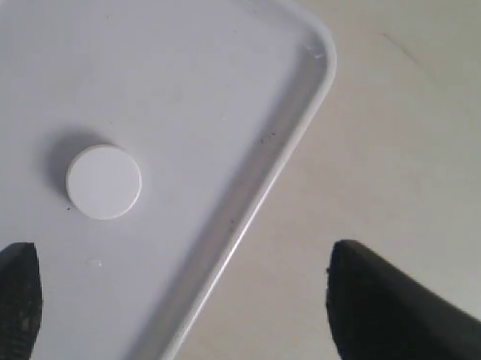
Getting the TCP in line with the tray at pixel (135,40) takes 2 cm left and 3 cm up.
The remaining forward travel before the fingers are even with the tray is 17 cm.
